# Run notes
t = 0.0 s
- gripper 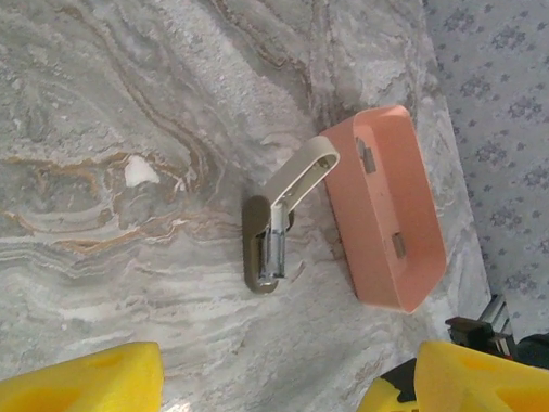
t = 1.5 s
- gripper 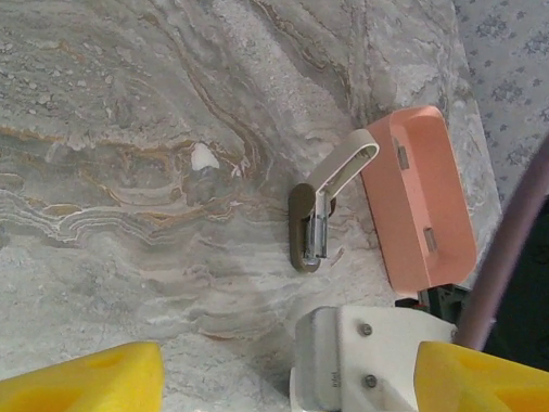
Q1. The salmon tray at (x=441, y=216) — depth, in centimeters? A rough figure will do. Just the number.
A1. 48

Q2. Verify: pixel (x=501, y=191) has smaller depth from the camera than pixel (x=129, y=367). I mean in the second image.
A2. no

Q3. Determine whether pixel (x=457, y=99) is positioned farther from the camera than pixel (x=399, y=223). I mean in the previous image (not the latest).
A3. yes

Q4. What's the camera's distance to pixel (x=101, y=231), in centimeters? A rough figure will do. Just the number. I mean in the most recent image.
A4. 22

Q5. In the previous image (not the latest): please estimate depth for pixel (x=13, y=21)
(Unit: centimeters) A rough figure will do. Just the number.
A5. 20

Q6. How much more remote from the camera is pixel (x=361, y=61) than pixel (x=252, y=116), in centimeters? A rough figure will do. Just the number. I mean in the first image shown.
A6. 15

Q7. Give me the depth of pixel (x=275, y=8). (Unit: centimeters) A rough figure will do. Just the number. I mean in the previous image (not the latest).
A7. 37

